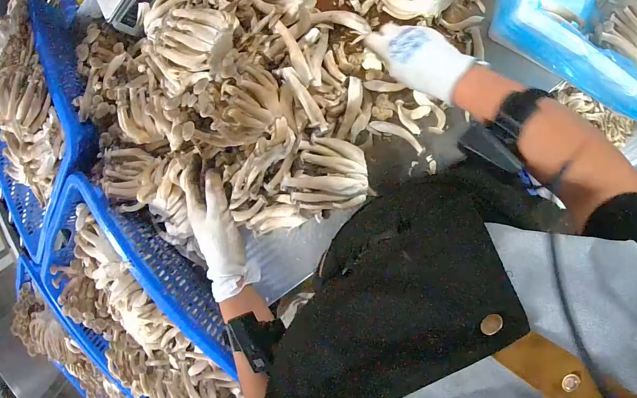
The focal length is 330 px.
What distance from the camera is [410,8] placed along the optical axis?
375 mm

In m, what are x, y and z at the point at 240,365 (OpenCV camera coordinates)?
(-0.112, 0.211, 0.377)

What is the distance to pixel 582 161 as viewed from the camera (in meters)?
0.220

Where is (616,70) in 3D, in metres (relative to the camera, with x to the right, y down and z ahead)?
(0.364, -0.166, 0.259)

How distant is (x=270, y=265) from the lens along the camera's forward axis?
62.5 cm

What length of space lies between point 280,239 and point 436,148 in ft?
1.056

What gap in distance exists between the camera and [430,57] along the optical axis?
32.6 cm

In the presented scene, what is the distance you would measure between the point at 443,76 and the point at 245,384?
1.500ft

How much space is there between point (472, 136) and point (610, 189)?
0.153m

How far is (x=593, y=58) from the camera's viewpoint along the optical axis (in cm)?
26.2

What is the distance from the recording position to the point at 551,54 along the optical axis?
29.9cm

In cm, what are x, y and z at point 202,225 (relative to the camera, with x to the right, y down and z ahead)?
(-14.6, 3.3, 38.9)

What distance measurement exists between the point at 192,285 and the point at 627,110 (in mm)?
844

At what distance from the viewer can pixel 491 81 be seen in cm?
29.9

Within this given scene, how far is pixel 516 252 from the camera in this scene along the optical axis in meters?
0.191

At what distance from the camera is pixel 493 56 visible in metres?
0.496
